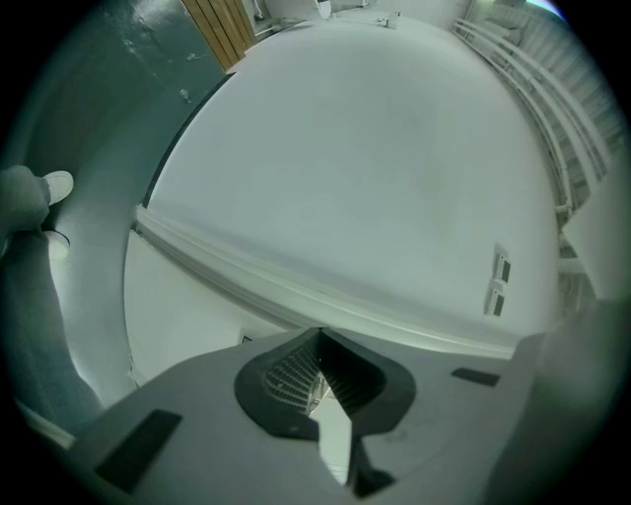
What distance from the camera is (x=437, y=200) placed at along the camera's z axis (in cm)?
31.0

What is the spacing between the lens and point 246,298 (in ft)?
1.06

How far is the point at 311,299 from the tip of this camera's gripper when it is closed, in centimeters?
21.1

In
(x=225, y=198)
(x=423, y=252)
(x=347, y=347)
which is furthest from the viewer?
(x=225, y=198)

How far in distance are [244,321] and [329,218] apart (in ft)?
1.02

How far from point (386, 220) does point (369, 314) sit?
21.7 cm

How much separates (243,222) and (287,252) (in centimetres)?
15.0

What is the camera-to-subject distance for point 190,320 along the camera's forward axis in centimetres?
32.6

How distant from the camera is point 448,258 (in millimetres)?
300

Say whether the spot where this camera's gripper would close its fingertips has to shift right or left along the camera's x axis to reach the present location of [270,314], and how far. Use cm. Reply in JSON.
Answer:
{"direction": "left", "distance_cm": 10.6}

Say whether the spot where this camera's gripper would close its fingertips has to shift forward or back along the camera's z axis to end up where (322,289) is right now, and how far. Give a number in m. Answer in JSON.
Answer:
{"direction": "forward", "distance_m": 0.208}

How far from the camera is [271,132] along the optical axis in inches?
14.79

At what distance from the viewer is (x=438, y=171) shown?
31.2 centimetres

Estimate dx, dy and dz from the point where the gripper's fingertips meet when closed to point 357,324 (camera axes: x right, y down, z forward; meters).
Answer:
(0.087, 0.100, 0.190)

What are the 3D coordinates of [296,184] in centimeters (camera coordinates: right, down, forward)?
(-4.5, -17.5, 35.3)

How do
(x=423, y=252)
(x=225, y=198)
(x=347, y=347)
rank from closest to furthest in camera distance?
(x=347, y=347) → (x=423, y=252) → (x=225, y=198)

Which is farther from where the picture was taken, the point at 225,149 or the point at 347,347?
the point at 225,149

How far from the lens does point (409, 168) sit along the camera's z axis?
322 millimetres

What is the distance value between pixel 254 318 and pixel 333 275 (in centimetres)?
20.2

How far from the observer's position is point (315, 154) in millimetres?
353

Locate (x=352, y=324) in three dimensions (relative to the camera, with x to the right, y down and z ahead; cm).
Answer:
(8.4, 15.6, 30.2)

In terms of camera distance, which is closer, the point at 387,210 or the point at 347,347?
the point at 347,347

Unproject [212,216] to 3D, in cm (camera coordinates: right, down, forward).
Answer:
(-29.9, -11.1, 38.1)

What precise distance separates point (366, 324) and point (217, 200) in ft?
1.70

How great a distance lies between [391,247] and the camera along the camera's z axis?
318 mm

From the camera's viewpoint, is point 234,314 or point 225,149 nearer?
point 234,314

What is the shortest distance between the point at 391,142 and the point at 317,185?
0.835 ft
